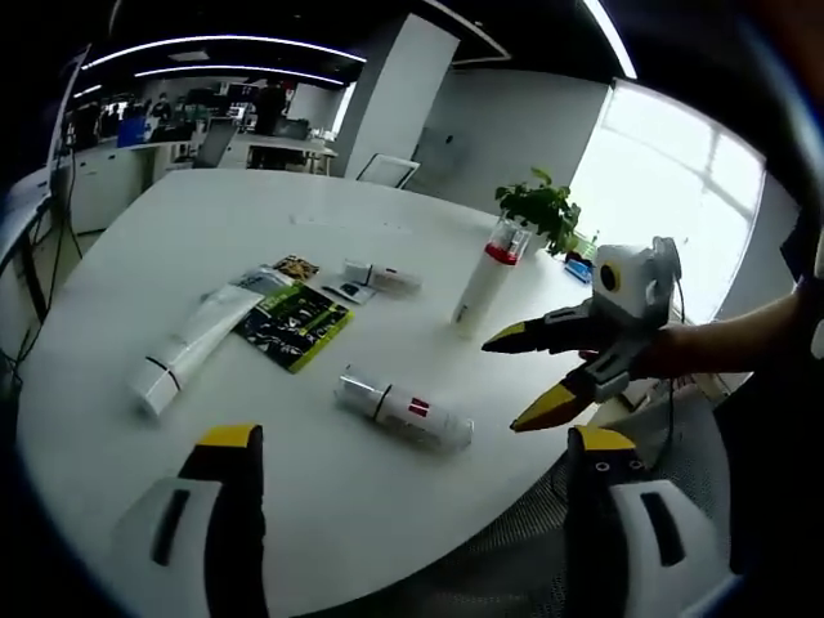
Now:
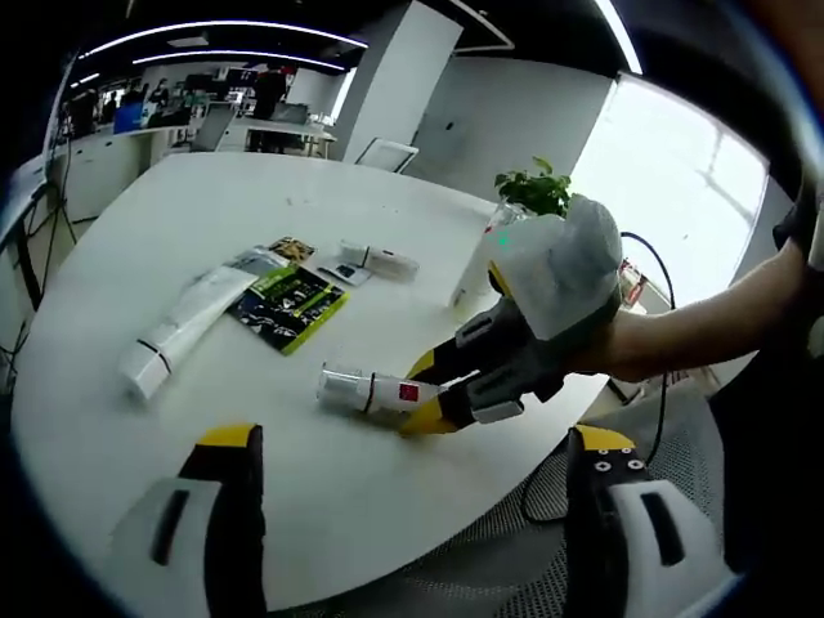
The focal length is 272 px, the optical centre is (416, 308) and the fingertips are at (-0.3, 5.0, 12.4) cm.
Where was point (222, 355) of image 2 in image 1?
[230, 373]
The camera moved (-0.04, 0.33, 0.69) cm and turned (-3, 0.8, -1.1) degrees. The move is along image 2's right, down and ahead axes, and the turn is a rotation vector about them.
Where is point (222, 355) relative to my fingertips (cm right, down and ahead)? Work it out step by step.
Match in image 1: (230, 373)
Lens distortion: too large to triangulate
Estimated depth ≈ 19.0 cm
Right of the camera ≈ -17.0 cm
Down from the camera ≈ 4.1 cm
Offset = (right, down, depth) − fingertips = (-17.0, 4.1, 19.0) − (-0.3, 5.0, 12.4) = (-16.7, -0.9, 6.6) cm
Between the fingers? no
